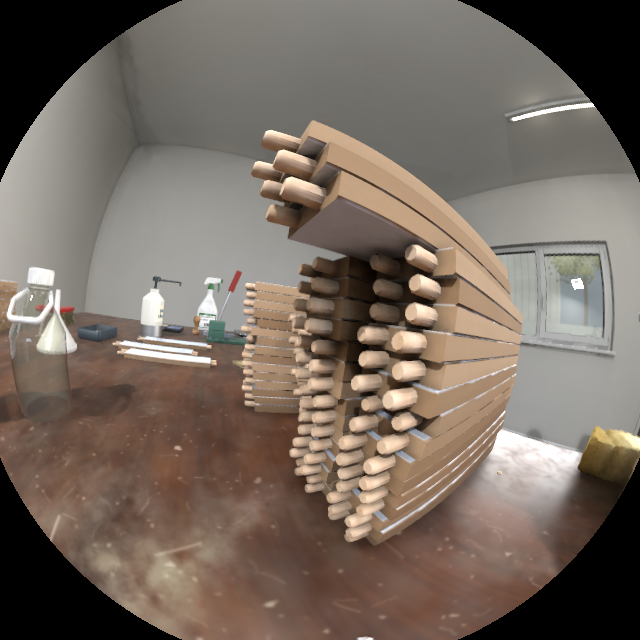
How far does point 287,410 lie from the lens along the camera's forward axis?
0.270 metres

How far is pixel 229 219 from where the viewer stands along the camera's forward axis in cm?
189.1

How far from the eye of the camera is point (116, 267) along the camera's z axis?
1.350 meters

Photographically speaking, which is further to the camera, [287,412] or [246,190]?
[246,190]

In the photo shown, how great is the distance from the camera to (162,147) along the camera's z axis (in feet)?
4.402

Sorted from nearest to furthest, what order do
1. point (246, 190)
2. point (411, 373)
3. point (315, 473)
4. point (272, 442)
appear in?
point (411, 373) < point (315, 473) < point (272, 442) < point (246, 190)

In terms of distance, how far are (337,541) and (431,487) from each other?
0.068 metres

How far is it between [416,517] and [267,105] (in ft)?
7.560

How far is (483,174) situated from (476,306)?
264.6 cm

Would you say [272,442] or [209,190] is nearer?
[272,442]

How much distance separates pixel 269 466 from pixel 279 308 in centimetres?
18.6

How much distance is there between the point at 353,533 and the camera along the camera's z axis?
0.240 ft

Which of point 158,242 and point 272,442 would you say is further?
point 158,242

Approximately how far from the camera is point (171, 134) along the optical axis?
4.006 feet

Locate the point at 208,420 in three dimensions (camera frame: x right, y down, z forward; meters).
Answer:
(-0.132, 0.119, 0.205)

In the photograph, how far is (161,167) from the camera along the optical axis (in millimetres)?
1408

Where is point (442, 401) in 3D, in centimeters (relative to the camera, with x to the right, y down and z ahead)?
(5.0, 3.3, 7.1)

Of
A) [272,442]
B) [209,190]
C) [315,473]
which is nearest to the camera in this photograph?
[315,473]

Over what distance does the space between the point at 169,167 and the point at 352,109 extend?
1.971 m

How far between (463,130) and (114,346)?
252.5 centimetres

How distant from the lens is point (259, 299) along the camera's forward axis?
26.2 cm

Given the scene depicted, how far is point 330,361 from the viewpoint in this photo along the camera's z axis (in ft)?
0.398

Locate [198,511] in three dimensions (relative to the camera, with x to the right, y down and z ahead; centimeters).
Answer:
(-8.1, 12.7, 8.0)
